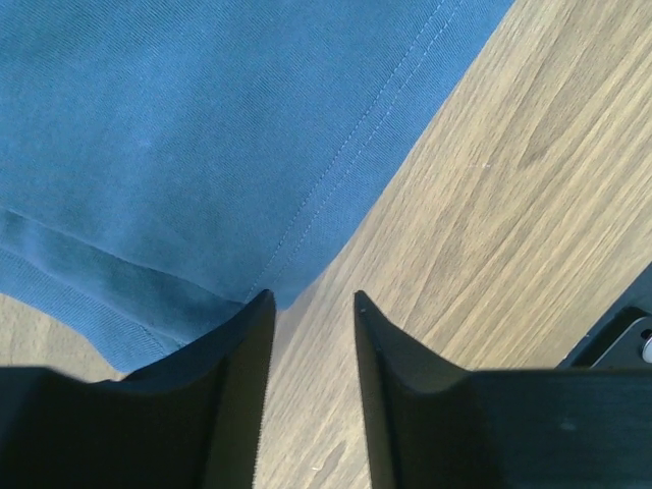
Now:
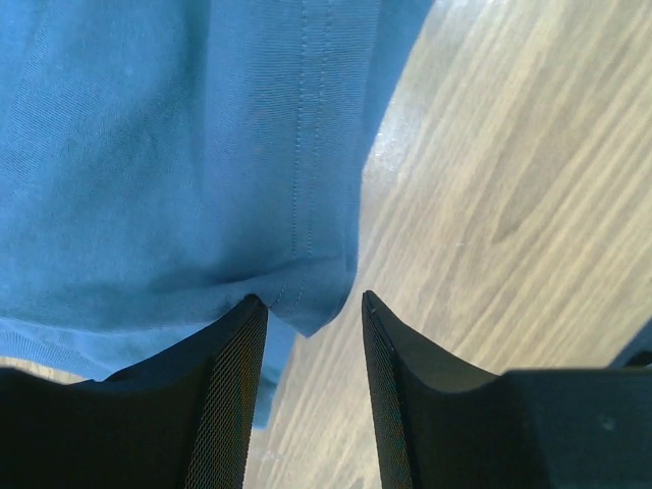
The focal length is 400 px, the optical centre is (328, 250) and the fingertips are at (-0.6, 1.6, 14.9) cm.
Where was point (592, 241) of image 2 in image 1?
[609, 179]
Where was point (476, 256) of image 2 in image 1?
[499, 181]
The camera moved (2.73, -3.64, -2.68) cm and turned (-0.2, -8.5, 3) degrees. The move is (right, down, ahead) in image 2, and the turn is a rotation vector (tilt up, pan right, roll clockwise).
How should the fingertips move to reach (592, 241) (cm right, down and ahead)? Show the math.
Same point in image 1: (609, 179)
Lens distortion: small
Corrected for the turn = (609, 179) rotated by (0.2, 8.5, -3) degrees = (704, 150)
Parallax in x = 704 − 592 = 112 px
Pixels from centre = 704 − 328 = 376 px
Depth = (focal length × move right − pixels from centre × move ahead) ÷ parallax = (400 × 2.73 − 376 × (-2.68)) ÷ 112 = (1092 − (-1007.68)) ÷ 112 = 2099.68 ÷ 112 = 18.7 cm
Right of the camera = (x − centre x) × depth ÷ focal length = (592 − 328) × 18.7 ÷ 400 = 12.3 cm
Down from the camera = (y − centre y) × depth ÷ focal length = (241 − 250) × 18.7 ÷ 400 = -0.4 cm
From the fingertips = (right, down, depth) − fingertips = (12.3, -0.4, 18.7) − (-0.6, 1.6, 14.9) = (12.9, -2.0, 3.8) cm
Would the fingertips close on that exact spot? no
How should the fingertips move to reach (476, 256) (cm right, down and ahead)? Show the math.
Same point in image 1: (499, 181)
Lens distortion: small
Corrected for the turn = (499, 181) rotated by (0.2, 8.5, -3) degrees = (570, 163)
Parallax in x = 570 − 476 = 94 px
Pixels from centre = 570 − 328 = 242 px
Depth = (focal length × move right − pixels from centre × move ahead) ÷ parallax = (400 × 2.73 − 242 × (-2.68)) ÷ 94 = (1092 − (-648.56)) ÷ 94 = 1740.56 ÷ 94 = 18.5 cm
Right of the camera = (x − centre x) × depth ÷ focal length = (476 − 328) × 18.5 ÷ 400 = 6.8 cm
Down from the camera = (y − centre y) × depth ÷ focal length = (256 − 250) × 18.5 ÷ 400 = 0.3 cm
From the fingertips = (right, down, depth) − fingertips = (6.8, 0.3, 18.5) − (-0.6, 1.6, 14.9) = (7.4, -1.3, 3.6) cm
Would the fingertips close on that exact spot? no
